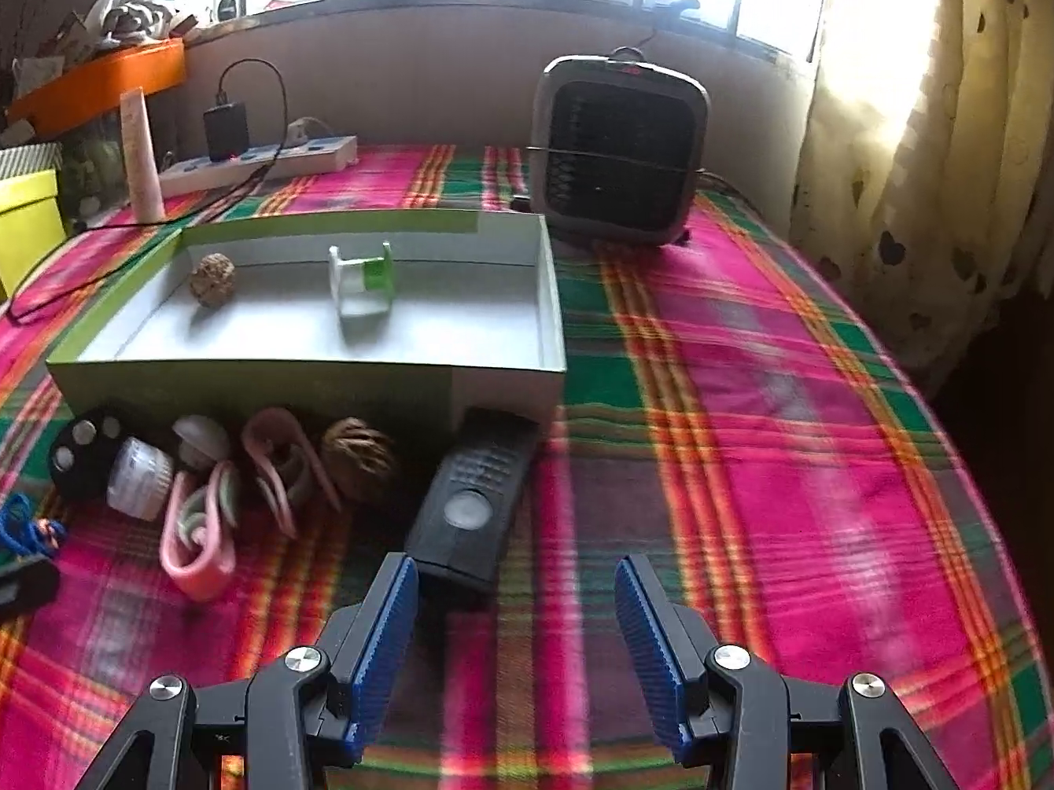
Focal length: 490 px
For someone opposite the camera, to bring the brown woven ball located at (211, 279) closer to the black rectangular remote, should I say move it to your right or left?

left

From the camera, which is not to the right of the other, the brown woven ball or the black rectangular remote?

the brown woven ball

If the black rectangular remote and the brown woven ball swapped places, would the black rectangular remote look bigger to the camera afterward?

no

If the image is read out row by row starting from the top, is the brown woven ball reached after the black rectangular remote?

no

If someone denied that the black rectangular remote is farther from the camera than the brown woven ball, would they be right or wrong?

right

